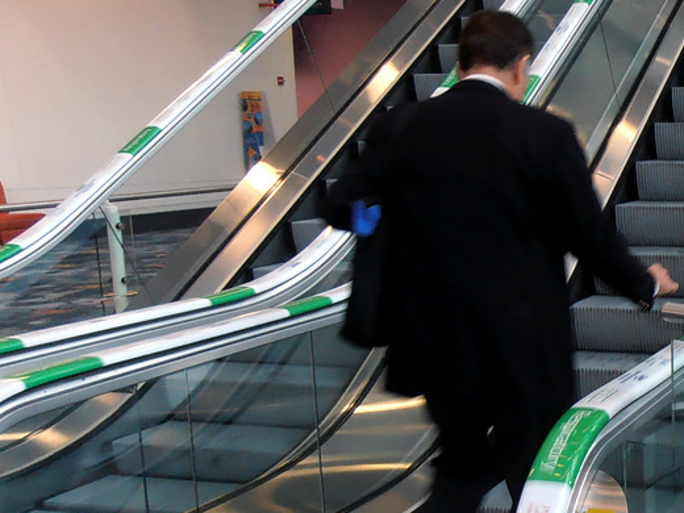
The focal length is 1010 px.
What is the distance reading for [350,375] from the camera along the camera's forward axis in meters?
3.84

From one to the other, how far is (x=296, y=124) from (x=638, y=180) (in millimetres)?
2014

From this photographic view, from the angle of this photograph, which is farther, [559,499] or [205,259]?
[205,259]

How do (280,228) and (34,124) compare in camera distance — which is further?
(34,124)

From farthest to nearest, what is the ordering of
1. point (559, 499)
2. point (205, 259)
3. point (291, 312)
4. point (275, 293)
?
point (205, 259), point (275, 293), point (291, 312), point (559, 499)

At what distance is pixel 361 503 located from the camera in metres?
3.74

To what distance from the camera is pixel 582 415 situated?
6.46 feet

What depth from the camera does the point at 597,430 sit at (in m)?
1.93

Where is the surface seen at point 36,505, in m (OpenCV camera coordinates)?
(-0.72, 0.59, 2.43)

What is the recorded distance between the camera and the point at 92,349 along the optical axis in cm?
340

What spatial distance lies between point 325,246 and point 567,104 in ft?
6.37

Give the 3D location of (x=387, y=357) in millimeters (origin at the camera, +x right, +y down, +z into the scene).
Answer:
(105, 231, 2315)

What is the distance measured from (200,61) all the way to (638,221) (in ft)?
31.0

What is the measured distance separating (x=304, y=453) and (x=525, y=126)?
5.75 ft

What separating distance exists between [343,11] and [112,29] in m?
6.39

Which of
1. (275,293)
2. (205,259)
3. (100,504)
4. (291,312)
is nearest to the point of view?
(100,504)

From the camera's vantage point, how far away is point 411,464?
398 cm

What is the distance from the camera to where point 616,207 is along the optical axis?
16.9 ft

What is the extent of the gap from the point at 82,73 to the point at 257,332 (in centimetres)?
959

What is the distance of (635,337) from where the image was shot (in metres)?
4.42

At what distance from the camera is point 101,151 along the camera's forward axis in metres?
12.2

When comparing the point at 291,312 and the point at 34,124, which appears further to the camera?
the point at 34,124

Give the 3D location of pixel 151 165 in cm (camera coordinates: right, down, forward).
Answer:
(-95, -46, 511)
